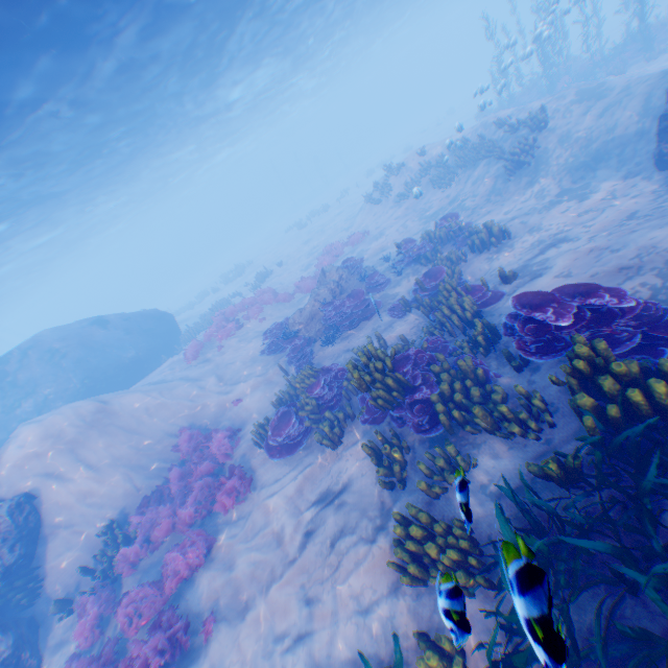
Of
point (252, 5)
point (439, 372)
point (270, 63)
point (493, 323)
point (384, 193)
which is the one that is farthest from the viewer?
point (270, 63)

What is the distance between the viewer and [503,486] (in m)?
4.73

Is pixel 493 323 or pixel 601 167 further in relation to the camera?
pixel 601 167

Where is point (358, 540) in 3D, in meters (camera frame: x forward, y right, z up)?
(6.30, 0.46, -3.89)

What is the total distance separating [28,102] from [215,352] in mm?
11901

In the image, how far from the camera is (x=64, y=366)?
19438mm

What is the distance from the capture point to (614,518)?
389cm

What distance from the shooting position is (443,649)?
4441 millimetres

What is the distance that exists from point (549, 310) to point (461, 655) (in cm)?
488

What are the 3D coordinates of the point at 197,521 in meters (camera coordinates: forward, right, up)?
(9.51, -3.88, -5.33)

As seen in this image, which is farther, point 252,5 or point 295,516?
point 252,5

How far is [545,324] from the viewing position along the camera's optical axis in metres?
5.30

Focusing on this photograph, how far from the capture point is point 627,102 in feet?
38.9

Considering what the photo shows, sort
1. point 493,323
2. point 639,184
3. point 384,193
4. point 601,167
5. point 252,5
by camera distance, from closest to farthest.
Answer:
point 493,323
point 639,184
point 601,167
point 252,5
point 384,193

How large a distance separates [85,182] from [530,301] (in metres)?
29.3

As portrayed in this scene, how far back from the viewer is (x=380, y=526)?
620 centimetres

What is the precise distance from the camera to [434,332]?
8.80 metres

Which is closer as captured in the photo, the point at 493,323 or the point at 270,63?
the point at 493,323

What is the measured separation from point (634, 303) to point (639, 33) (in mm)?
23346

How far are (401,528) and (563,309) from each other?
13.9ft

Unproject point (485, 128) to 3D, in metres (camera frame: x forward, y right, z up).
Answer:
(18.02, 8.19, 11.06)

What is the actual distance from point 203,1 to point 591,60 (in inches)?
923

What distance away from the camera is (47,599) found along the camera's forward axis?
30.7ft
